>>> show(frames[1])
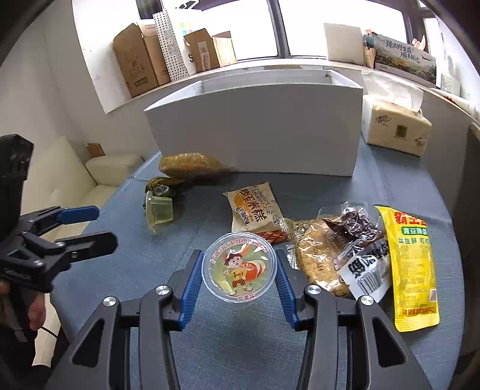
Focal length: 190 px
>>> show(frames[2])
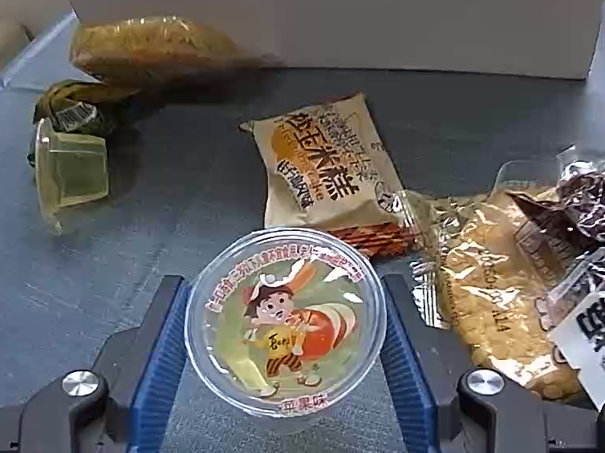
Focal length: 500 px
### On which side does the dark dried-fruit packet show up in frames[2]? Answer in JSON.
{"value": "right"}

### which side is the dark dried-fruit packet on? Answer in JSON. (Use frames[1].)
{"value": "right"}

